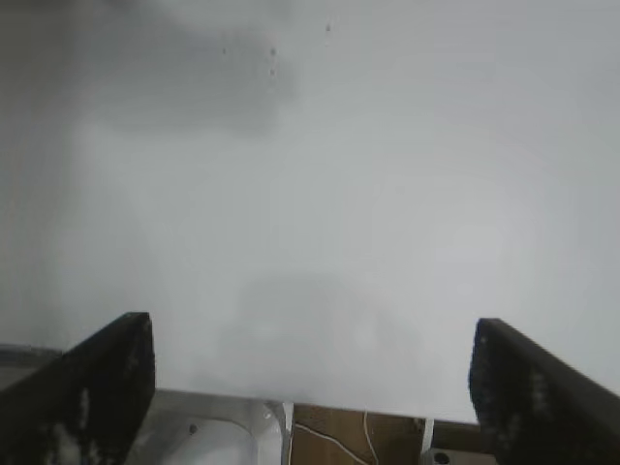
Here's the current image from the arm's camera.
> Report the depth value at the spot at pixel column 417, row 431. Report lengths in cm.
Its depth is about 111.3 centimeters.
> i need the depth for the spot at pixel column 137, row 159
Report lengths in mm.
It's about 331 millimeters away.
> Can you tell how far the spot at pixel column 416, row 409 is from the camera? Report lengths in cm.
Somewhere near 34.7 centimeters.
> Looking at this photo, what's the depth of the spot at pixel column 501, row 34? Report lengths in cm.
I'd estimate 30.8 centimeters.
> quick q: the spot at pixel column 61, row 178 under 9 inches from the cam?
no
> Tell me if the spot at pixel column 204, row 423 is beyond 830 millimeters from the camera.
no
